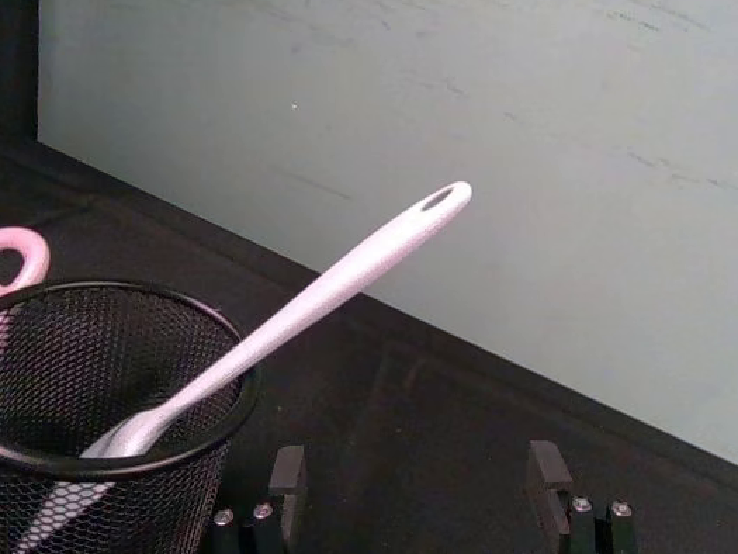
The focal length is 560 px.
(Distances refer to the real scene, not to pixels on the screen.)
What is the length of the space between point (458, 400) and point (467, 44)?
43.7cm

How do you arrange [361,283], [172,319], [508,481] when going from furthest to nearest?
[508,481], [172,319], [361,283]

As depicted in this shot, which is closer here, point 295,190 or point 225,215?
point 295,190

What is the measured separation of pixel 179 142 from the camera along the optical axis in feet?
2.612

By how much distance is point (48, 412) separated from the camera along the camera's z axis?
0.213 m

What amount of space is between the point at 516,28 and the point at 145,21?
0.494 metres

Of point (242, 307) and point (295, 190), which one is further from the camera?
point (295, 190)

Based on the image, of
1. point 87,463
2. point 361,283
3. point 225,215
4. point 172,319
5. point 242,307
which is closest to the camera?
point 87,463

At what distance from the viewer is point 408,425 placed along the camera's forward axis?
0.337m

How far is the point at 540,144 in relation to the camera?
25.24 inches

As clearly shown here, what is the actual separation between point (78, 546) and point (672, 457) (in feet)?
1.234

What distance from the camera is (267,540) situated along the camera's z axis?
0.129 metres

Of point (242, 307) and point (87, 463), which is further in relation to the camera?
point (242, 307)

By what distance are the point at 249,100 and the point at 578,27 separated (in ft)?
1.370

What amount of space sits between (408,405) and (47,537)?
226 millimetres

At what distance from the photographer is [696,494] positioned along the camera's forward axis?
36.5 cm

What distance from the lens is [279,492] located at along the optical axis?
0.145 metres

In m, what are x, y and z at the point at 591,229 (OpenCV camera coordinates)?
(0.268, -0.057, 0.660)

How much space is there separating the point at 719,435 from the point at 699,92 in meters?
0.435

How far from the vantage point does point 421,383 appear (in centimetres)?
37.2

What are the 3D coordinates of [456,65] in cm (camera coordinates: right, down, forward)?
(10.2, -24.9, 63.8)

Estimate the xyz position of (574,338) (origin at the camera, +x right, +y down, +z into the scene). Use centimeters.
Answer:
(26.8, 7.9, 72.0)

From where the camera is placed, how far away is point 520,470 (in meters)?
0.332
